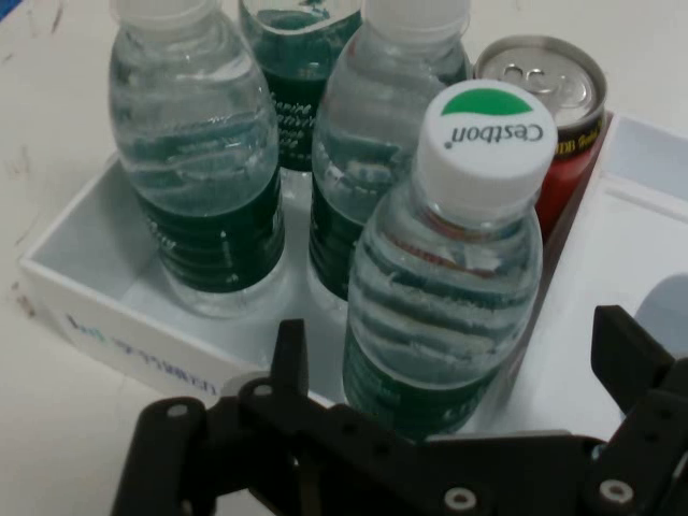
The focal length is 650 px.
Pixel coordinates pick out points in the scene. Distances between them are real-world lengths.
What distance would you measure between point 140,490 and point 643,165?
0.923 feet

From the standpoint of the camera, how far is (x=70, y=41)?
0.431 metres

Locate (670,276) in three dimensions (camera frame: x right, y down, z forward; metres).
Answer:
(0.132, 0.008, 0.267)

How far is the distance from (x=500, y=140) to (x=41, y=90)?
13.51 inches

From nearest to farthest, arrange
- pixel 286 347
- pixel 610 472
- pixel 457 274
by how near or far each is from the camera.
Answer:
1. pixel 610 472
2. pixel 286 347
3. pixel 457 274

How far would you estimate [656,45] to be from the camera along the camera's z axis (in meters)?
0.451

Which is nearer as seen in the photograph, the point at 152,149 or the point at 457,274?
the point at 457,274

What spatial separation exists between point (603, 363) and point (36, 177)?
12.72 inches

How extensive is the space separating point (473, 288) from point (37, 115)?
0.319 metres

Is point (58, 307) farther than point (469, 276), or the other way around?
point (58, 307)

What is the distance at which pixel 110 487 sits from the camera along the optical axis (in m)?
0.291

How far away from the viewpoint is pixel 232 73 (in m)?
0.224

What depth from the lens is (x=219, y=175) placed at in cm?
24.6

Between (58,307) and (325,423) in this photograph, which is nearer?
(325,423)

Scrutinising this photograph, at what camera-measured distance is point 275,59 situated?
284 millimetres

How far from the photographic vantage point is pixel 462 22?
0.213 metres

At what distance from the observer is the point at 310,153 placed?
32.7cm

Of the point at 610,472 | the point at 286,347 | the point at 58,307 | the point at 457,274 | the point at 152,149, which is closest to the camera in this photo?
the point at 610,472

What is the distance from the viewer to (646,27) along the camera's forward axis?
0.460 metres

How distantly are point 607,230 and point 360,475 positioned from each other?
0.685 ft

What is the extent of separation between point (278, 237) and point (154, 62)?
11.6 cm

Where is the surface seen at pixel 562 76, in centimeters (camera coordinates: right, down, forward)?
(8.5, -7.1, 25.7)

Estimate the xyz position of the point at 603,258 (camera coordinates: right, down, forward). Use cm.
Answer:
(10.6, 0.1, 26.9)
